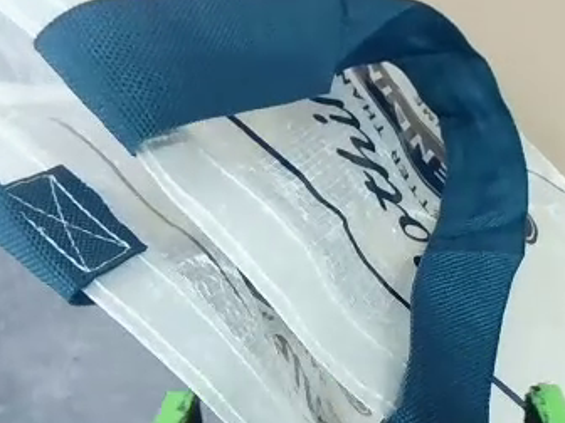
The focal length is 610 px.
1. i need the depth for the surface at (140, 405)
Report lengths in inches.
Approx. 59.5 inches.
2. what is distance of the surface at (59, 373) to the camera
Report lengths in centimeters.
Approx. 153.9 centimeters.
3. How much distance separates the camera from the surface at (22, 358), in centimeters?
Approx. 155.1 centimeters.
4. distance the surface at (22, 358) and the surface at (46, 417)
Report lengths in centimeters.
Approx. 18.5 centimeters.
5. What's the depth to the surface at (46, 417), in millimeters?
Approx. 1582 millimeters.
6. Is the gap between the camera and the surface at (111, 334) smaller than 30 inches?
No.
